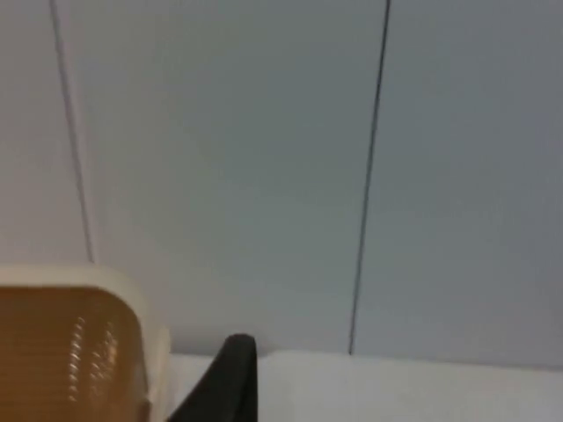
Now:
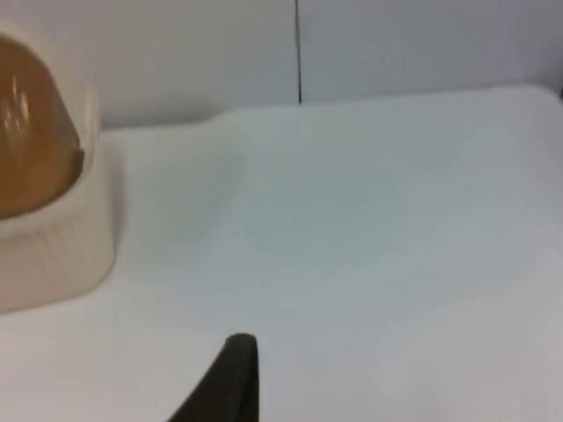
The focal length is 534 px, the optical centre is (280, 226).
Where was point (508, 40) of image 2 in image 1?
[545, 329]
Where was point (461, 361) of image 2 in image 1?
out of view
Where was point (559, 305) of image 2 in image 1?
out of view
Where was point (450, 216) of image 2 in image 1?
out of view
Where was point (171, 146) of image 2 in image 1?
hidden
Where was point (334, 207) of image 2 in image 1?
out of view
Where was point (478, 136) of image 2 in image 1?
out of view
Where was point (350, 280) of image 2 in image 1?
out of view
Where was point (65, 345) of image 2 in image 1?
out of view
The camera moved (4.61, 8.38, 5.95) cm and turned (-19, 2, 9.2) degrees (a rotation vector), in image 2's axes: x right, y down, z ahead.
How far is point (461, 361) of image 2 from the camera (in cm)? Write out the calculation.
Match in image 1: out of view, so can't triangulate
Depth by eye ~ 48.2 cm
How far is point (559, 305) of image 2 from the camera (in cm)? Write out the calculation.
Match in image 1: out of view, so can't triangulate
Depth by eye ~ 52.2 cm
